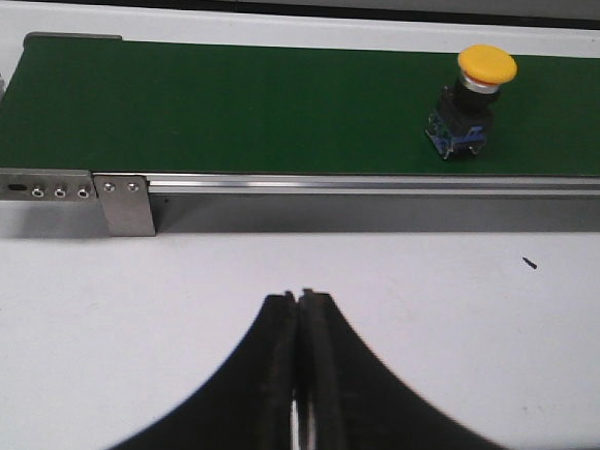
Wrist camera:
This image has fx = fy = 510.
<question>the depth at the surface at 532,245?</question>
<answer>42.5 centimeters</answer>
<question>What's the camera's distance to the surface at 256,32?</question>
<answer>57.2 centimeters</answer>
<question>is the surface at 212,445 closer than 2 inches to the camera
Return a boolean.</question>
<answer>false</answer>
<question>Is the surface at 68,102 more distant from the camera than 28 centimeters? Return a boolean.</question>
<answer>true</answer>
